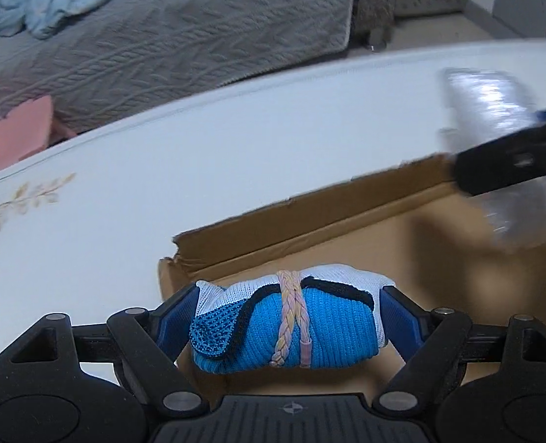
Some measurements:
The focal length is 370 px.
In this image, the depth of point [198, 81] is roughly 93 cm.
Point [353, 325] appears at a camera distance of 13 cm.
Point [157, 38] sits 80 cm from the camera.
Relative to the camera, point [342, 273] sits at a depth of 14 cm.
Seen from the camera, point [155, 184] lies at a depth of 28 cm.
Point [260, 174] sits 28 cm from the camera.
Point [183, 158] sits 30 cm from the camera.
